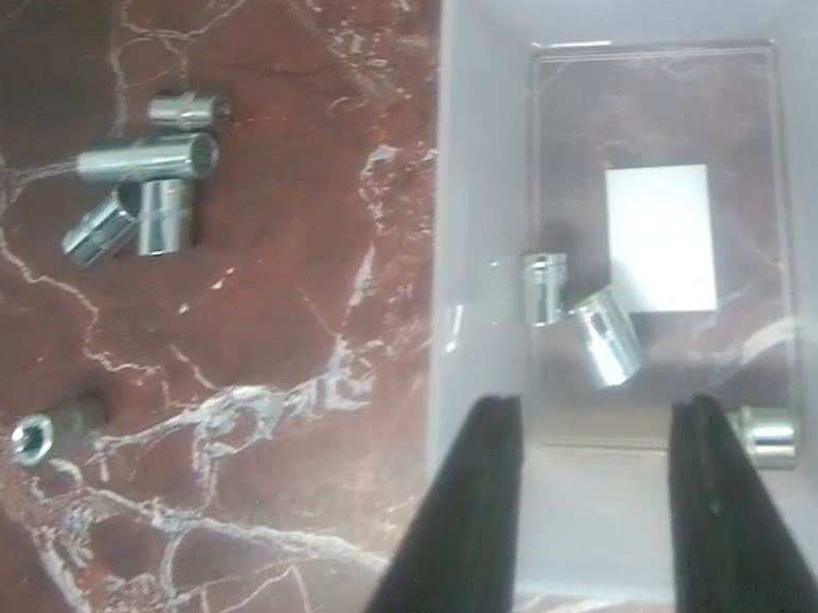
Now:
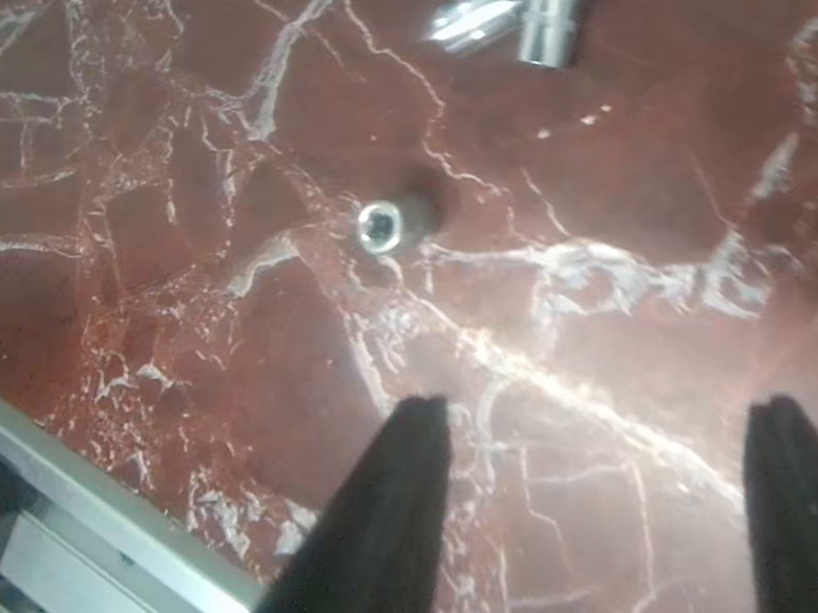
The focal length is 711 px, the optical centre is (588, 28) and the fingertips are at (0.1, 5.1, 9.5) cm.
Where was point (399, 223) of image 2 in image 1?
[50, 430]
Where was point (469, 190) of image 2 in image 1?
[129, 378]
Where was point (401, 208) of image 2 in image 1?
[54, 415]
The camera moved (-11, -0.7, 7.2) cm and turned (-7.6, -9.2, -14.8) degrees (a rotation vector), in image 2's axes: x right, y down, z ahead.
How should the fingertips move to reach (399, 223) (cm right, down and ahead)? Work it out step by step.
Match in image 1: (50, 430)
Lens distortion: small
Corrected for the turn = (50, 430) rotated by (7.6, 9.2, 14.8) degrees = (172, 169)
Disparity in x = 172 - 399 = -227 px
Pixels from centre = 172 - 588 = -416 px
Depth = (focal length * move right - pixels from centre * move ahead) / disparity = (711 * (-11) - (-416) * 7.2) / (-227) = (-7821 - (-2995.2)) / (-227) = -4825.8 / (-227) = 21.3 cm
Right of the camera ≈ -5.6 cm
Down from the camera ≈ 5.4 cm
From the fingertips = (right, down, depth) - fingertips = (-5.6, 5.4, 21.3) - (0.1, 5.1, 9.5) = (-5.7, 0.3, 11.8) cm
Would closing now pinch that exact spot? no
